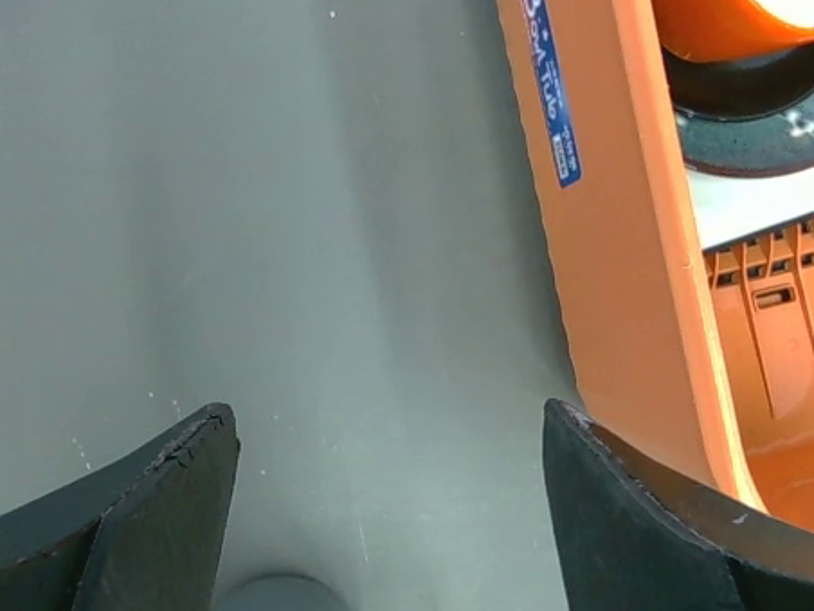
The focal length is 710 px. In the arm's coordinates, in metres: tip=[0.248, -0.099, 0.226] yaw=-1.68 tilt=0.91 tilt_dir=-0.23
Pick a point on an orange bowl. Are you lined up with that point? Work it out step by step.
Orange bowl: at (710, 20)
Going straight down, the gripper lands at: (329, 378)
Gap right in the image ≈ 0.145 m
Gap up in the image ≈ 0.146 m
Image right, in the arm's axes = (cos(yaw), sin(yaw)) = (cos(-1.68), sin(-1.68)) = (-0.109, -0.994)
Image up, in the arm's axes = (-sin(yaw), cos(yaw)) = (0.994, -0.109)
Move = gap right × image right + gap up × image up = 0.145 × (-0.109, -0.994) + 0.146 × (0.994, -0.109) = (0.129, -0.160) m
Goal = tip + move = (0.248, -0.099) + (0.129, -0.160) = (0.377, -0.259) m
Distance to move = √(0.129² + (-0.160)²) = 0.206 m
Lined up (within 0.02 m)? 0.206 ≥ 0.02, so no
